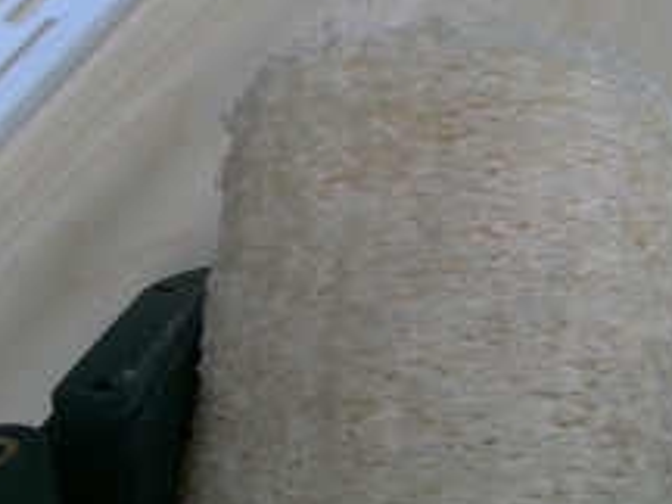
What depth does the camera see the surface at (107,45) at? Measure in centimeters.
16.1cm.
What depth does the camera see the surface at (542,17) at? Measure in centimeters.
15.5cm.
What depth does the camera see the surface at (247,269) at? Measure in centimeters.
6.1cm.
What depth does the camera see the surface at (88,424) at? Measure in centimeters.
6.6cm.
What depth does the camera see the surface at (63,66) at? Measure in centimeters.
15.7cm.
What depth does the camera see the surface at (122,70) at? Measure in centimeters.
15.8cm.
